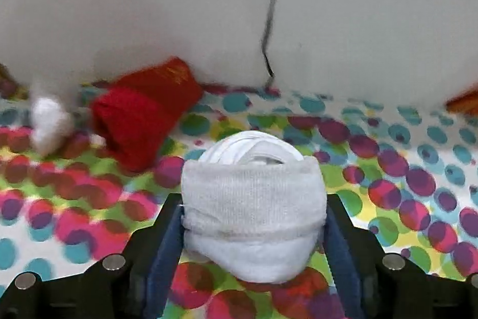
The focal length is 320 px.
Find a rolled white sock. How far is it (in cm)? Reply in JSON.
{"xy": [254, 209], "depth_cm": 9.9}
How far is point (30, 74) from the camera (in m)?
0.284
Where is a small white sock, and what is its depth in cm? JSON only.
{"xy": [50, 120], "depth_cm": 20.6}
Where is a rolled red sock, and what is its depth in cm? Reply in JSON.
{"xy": [142, 107], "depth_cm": 20.6}
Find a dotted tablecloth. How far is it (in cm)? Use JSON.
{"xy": [407, 209], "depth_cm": 21.3}
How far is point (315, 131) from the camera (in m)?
0.266
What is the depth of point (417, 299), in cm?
5.8
